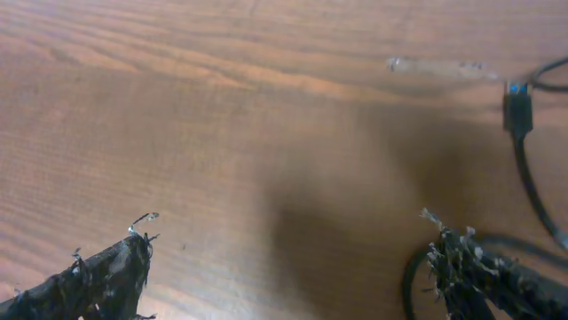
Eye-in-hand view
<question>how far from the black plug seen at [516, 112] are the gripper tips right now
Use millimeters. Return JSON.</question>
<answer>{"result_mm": 206}</answer>
